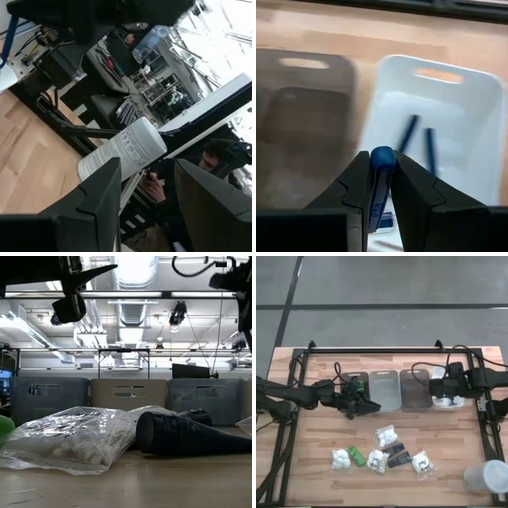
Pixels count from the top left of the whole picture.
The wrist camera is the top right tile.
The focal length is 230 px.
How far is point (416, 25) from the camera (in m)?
0.353
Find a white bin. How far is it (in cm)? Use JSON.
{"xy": [490, 140], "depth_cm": 24.3}
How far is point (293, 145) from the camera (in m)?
0.312
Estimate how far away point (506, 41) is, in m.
0.338
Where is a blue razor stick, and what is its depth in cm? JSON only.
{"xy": [380, 183], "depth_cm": 9.4}
